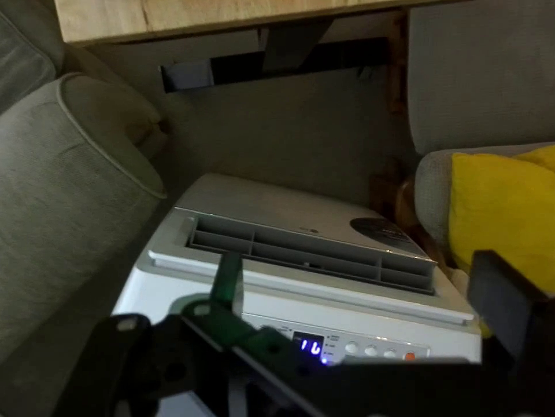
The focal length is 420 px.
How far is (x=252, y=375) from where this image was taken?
90mm

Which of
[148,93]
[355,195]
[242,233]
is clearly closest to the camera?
[242,233]

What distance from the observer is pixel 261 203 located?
0.83m

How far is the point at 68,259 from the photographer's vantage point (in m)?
0.64

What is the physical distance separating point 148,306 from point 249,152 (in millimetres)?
832

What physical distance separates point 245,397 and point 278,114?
1215 mm

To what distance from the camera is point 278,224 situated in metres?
0.65

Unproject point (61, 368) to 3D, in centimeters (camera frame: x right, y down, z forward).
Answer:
(-70.4, 52.2, 138.3)

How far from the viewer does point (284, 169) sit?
1.30 meters

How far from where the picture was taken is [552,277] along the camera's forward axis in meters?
0.82

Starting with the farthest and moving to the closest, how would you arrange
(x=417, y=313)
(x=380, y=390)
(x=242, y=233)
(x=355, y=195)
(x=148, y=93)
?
(x=355, y=195), (x=148, y=93), (x=242, y=233), (x=417, y=313), (x=380, y=390)

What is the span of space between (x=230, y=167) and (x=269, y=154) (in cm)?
12.3

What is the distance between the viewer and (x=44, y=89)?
0.66 metres

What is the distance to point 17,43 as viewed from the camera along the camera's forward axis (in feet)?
2.66

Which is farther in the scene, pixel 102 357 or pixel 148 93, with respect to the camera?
pixel 148 93

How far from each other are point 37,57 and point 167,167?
0.50m

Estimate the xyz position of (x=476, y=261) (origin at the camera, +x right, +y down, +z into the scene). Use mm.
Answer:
(73, 19, 156)

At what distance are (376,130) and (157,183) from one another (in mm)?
811

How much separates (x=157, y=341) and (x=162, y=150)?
1.21 metres

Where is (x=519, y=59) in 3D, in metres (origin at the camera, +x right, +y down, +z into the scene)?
(0.515, -0.318, 0.905)

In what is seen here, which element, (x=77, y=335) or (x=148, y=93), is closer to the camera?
(x=148, y=93)

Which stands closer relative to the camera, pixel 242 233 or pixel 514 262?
pixel 242 233

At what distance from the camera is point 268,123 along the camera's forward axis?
1270 millimetres
